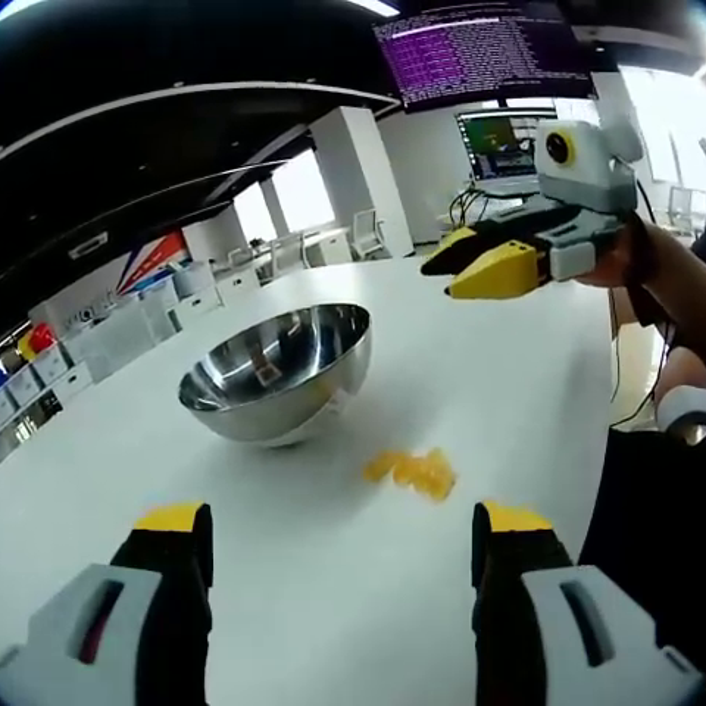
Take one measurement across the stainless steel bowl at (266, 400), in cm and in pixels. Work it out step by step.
Real span ≈ 14.6 cm
Edges: (201, 420), (370, 336)
Span in pixels = sqrt((370 - 201)^2 + (420 - 336)^2) = 189 px
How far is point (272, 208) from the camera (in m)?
5.430
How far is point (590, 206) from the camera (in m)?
0.141
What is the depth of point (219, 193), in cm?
544.3
